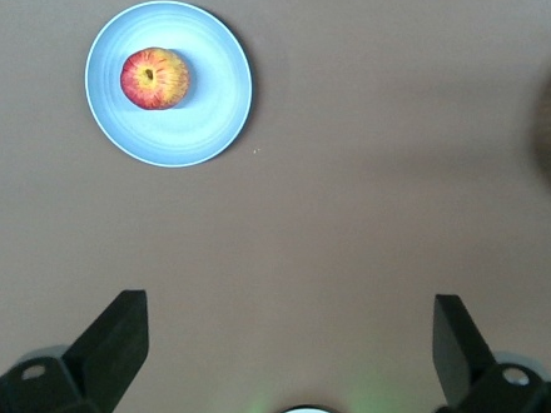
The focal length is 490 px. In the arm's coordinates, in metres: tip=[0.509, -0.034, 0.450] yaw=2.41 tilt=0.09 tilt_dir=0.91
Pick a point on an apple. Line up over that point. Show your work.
Apple: at (155, 76)
Spot straight below the gripper: (311, 123)
Error right in the image ≈ -0.170 m
Error up in the image ≈ 0.065 m
Image right, in the arm's axes = (cos(yaw), sin(yaw)) = (cos(2.41), sin(2.41)) = (-0.744, 0.668)
Image up, in the arm's axes = (-sin(yaw), cos(yaw)) = (-0.668, -0.744)
Move = error right · image right + error up · image up = -0.170 · (-0.744, 0.668) + 0.065 · (-0.668, -0.744) = (0.083, -0.162) m
New position = tip + move = (0.509, -0.034) + (0.083, -0.162) = (0.592, -0.196) m
Length of the move = √(0.083² + (-0.162)²) = 0.182 m
Lined up already (within 0.02 m)? 0.182 ≥ 0.02, so no
